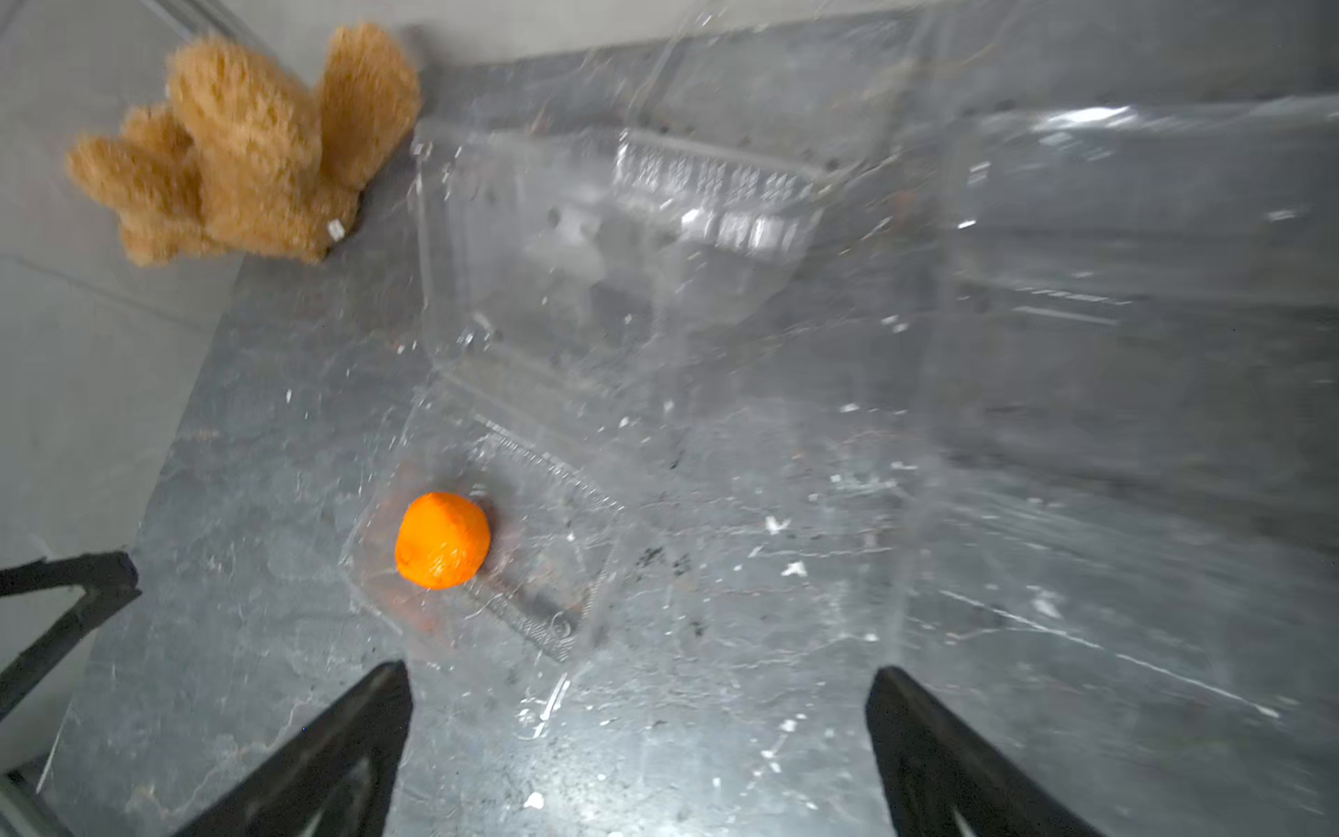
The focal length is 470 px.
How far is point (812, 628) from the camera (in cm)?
24.9
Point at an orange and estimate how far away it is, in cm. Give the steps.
Location: (441, 540)
Edge pixels: (401, 526), (486, 558)
Size in the image = sqrt((486 - 401)^2 + (558 - 526)^2) = 91 px
True size ≈ 5.6 cm
Distance from the camera = focal length * true size / size in the image = 470 * 5.6 / 91 = 28.9 cm
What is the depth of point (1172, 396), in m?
0.223
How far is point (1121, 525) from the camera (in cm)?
21.9
